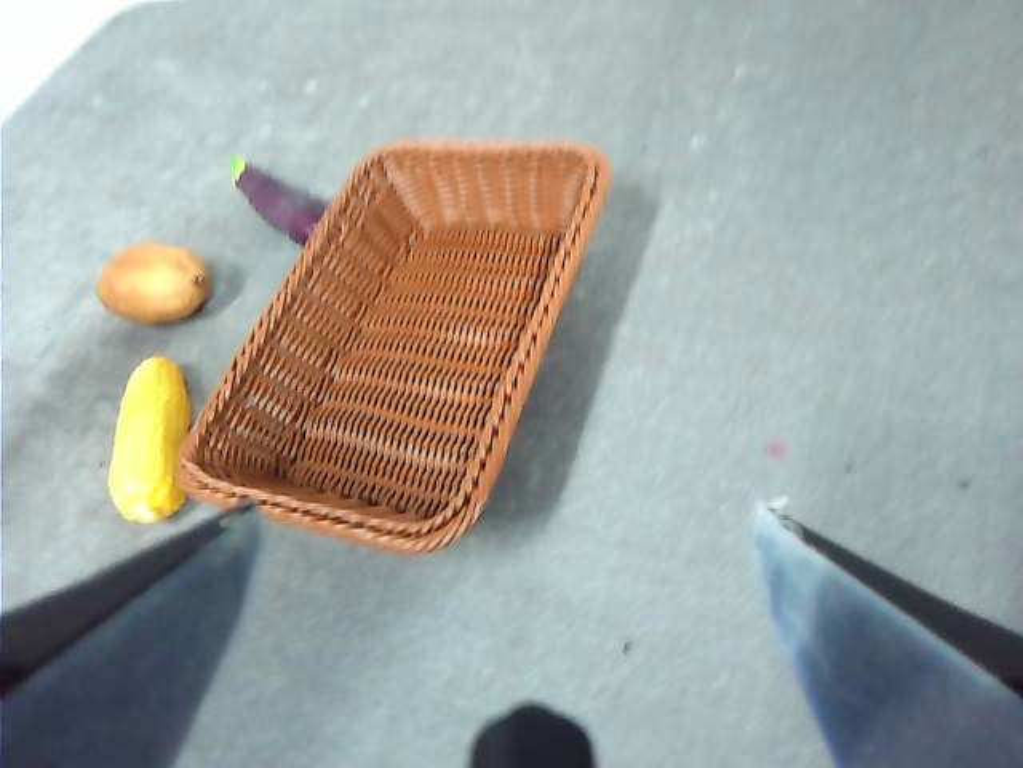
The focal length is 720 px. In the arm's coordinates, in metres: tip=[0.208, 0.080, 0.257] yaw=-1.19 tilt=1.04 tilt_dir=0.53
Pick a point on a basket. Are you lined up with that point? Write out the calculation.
Basket: pixel (408, 336)
Where the gripper would land if lowered vertically: (648, 764)
Offset right in the picture ≈ -0.136 m
Offset up in the picture ≈ 0.260 m
Picture right, in the arm's axes = (cos(yaw), sin(yaw)) = (cos(-1.19), sin(-1.19)) = (0.372, -0.928)
Picture up, in the arm's axes = (-sin(yaw), cos(yaw)) = (0.928, 0.372)
Move = offset right × picture right + offset up × picture up = -0.136 × (0.372, -0.928) + 0.260 × (0.928, 0.372) = (0.191, 0.223) m
New position = tip + move = (0.208, 0.080) + (0.191, 0.223) = (0.399, 0.303) m
Distance to move = √(0.191² + 0.223²) = 0.294 m
Lined up (within 0.02 m)? 0.294 ≥ 0.02, so no
